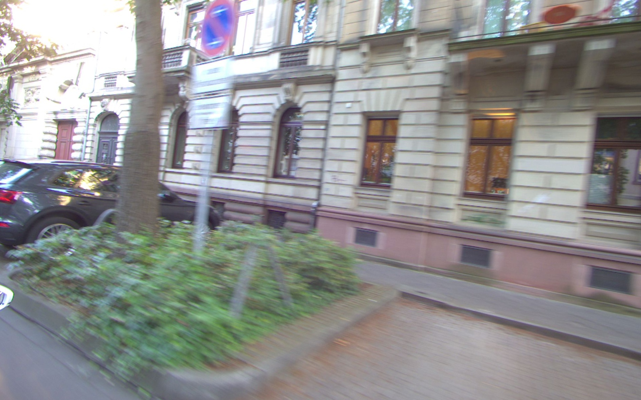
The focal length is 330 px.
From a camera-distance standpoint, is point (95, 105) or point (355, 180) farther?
point (95, 105)

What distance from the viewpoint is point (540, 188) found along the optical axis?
266 inches

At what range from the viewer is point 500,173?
12.3 meters

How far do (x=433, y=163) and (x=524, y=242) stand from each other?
97.9 inches

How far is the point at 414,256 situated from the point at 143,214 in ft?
19.1

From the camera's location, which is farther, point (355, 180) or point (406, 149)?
point (355, 180)

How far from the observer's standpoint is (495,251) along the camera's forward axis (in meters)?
7.05

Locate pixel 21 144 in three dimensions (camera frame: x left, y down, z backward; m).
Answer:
(17.81, -3.67, -19.51)

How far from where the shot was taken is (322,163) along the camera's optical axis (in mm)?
9416

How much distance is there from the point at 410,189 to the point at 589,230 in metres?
3.56

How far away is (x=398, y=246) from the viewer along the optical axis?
7958 mm

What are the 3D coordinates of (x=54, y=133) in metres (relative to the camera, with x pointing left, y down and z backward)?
(14.47, -3.95, -17.81)

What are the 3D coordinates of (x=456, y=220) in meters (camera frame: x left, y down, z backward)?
(-3.12, 0.26, -7.61)

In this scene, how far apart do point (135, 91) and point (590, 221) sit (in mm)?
8093

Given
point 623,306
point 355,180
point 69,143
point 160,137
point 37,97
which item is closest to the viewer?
point 160,137

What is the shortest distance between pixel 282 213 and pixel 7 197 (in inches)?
253

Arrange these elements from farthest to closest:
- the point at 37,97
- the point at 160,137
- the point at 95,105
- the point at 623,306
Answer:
1. the point at 37,97
2. the point at 95,105
3. the point at 623,306
4. the point at 160,137

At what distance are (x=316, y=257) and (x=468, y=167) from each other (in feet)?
16.0

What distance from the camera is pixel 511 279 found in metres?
6.87

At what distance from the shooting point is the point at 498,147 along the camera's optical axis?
7.50 metres

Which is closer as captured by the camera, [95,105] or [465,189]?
[465,189]

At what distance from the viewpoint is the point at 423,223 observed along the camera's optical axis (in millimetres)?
7682

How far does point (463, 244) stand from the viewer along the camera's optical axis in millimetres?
7349
